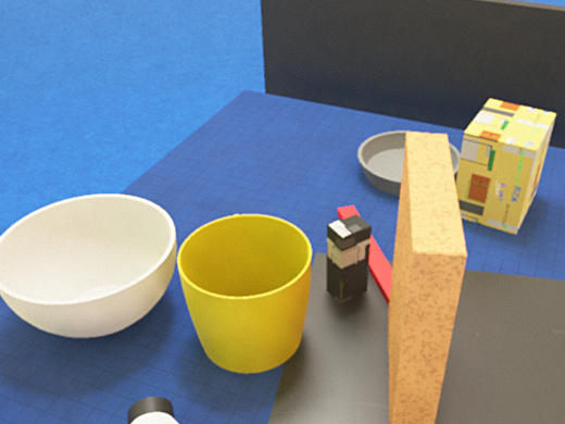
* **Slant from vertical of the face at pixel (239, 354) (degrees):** 8
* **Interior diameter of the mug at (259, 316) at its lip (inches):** 3.8
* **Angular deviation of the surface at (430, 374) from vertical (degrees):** 0
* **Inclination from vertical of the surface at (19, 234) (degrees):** 3
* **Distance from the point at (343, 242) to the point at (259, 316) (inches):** 4.1
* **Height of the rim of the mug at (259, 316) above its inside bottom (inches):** 3.2
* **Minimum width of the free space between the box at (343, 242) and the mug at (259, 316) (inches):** 1.3
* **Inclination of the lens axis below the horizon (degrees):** 35
